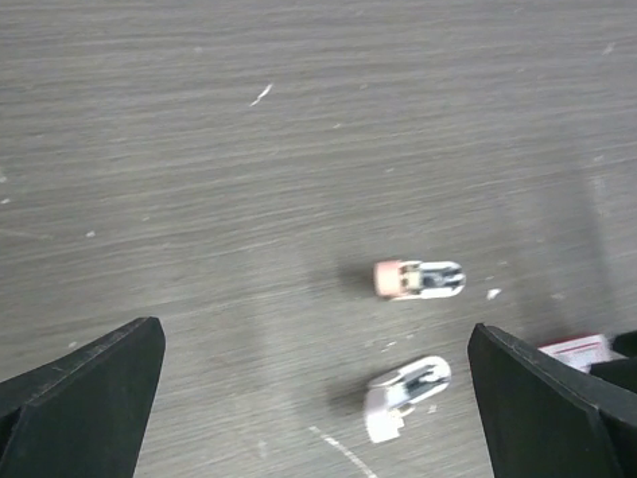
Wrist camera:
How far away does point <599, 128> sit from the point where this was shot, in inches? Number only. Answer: 19.3
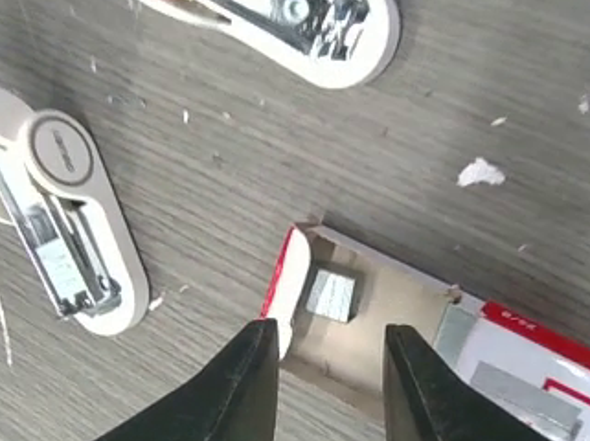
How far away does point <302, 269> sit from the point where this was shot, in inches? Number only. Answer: 7.0
